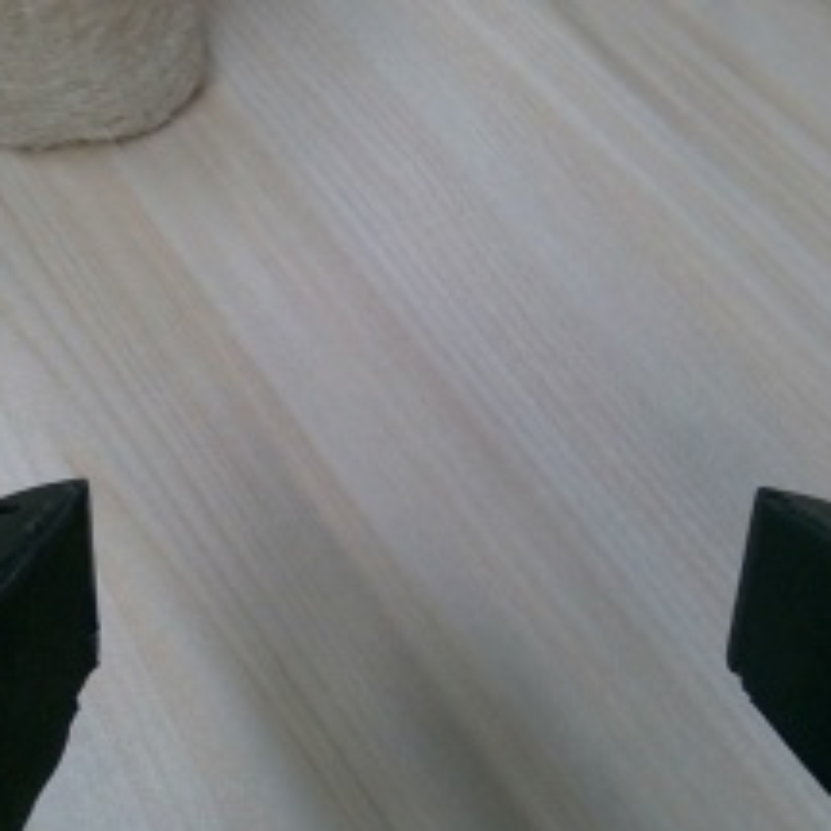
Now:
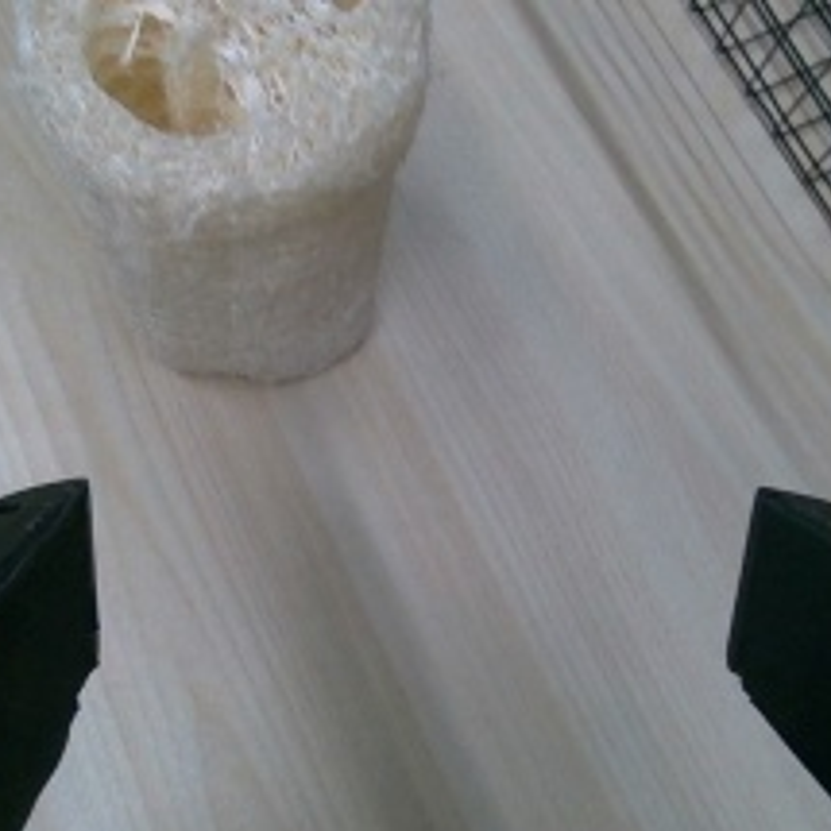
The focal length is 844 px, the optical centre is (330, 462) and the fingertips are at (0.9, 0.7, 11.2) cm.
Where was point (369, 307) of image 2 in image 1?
[196, 35]
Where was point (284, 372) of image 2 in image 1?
[119, 124]
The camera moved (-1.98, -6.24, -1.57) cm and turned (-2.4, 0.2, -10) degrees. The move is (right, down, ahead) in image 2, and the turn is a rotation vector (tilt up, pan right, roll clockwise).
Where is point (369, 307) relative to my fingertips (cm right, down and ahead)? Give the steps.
Match in image 1: (196, 35)
Lens distortion: small
Without the rotation = (196, 35) rotated by (2.4, -0.2, 10) degrees = (271, -28)
Parallax in y = -28 - 307 = -335 px
Pixels from centre = -28 - 462 = -490 px
Depth = (focal length · move down - pixels from centre · move ahead) / parallax = (844 · (-6.24) - (-490) · (-1.57)) / (-335) = (-5266.56 - 769.3) / (-335) = -6035.86 / (-335) = 18.0 cm
Right of the camera = (x - centre x) · depth / focal length = (369 - 330) · 18.0 / 844 = 0.8 cm
Down from the camera = (y - centre y) · depth / focal length = (307 - 462) · 18.0 / 844 = -3.3 cm
From the fingertips = (right, down, depth) - fingertips = (0.8, -3.3, 18.0) - (0.9, 0.7, 11.2) = (-0.1, -4.0, 6.8) cm
Between the fingers? no
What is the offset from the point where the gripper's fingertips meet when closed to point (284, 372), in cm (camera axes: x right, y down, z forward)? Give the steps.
Match in image 1: (119, 124)
Lens distortion: small
Without the rotation = (119, 124) rotated by (2.4, -0.2, 10) degrees = (178, 49)
Parallax in y = 49 - 372 = -323 px
Pixels from centre = 49 - 462 = -413 px
Depth = (focal length · move down - pixels from centre · move ahead) / parallax = (844 · (-6.24) - (-413) · (-1.57)) / (-323) = (-5266.56 - 648.41) / (-323) = -5914.97 / (-323) = 18.3 cm
Right of the camera = (x - centre x) · depth / focal length = (284 - 330) · 18.3 / 844 = -1.0 cm
Down from the camera = (y - centre y) · depth / focal length = (372 - 462) · 18.3 / 844 = -2.0 cm
From the fingertips = (right, down, depth) - fingertips = (-1.0, -2.0, 18.3) - (0.9, 0.7, 11.2) = (-1.9, -2.7, 7.1) cm
Between the fingers? no
